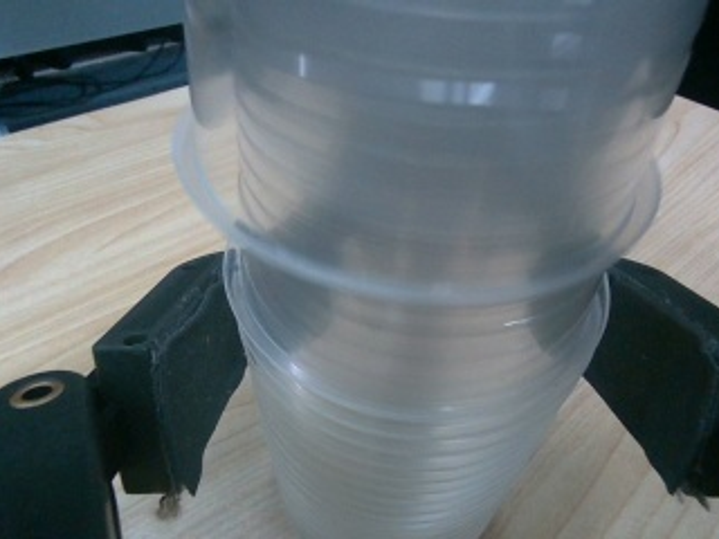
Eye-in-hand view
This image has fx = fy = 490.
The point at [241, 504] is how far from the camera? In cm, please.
15.2 centimeters
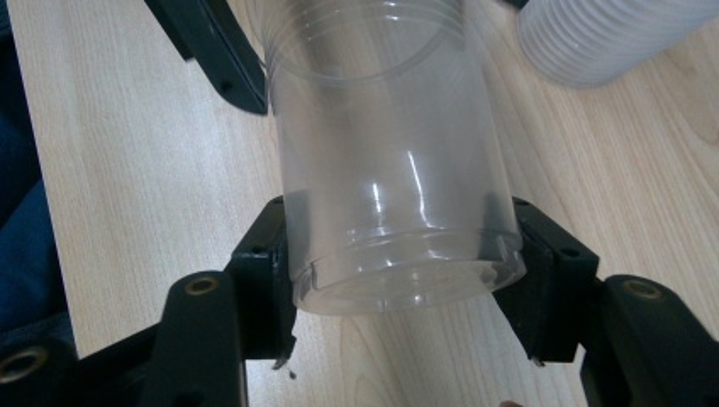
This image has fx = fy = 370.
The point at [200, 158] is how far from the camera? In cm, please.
18.7 centimeters
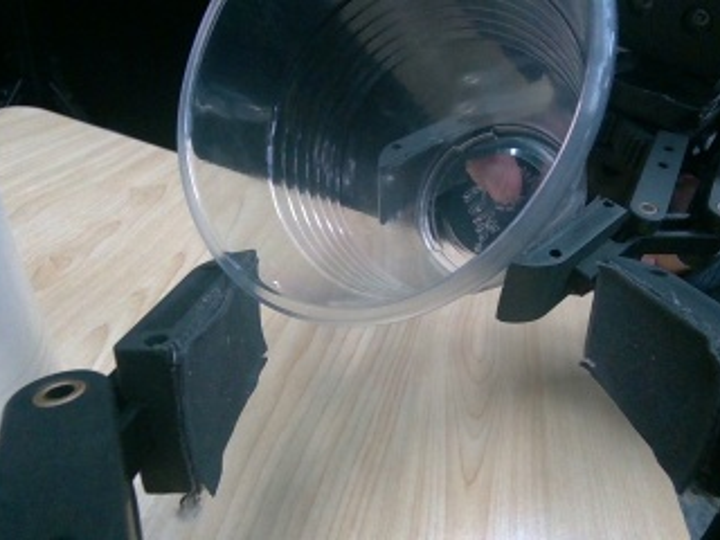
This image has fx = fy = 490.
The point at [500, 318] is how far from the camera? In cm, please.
13.1 centimeters
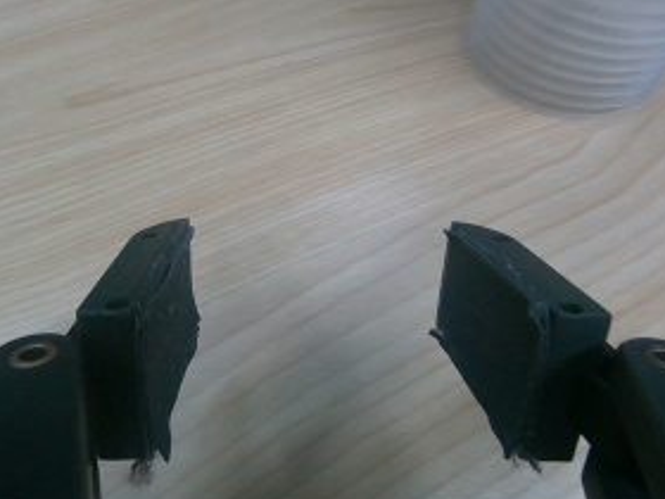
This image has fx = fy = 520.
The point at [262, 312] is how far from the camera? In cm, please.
13.5 centimeters
